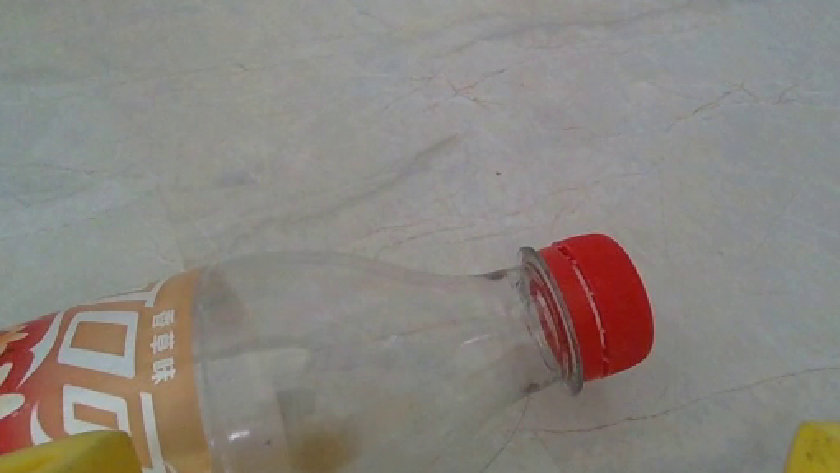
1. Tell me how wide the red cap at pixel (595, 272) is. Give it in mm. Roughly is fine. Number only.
15
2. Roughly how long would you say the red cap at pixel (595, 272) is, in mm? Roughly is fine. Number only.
28
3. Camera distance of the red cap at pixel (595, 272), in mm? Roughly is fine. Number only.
130
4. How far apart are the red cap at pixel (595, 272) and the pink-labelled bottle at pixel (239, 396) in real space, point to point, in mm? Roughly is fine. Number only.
71
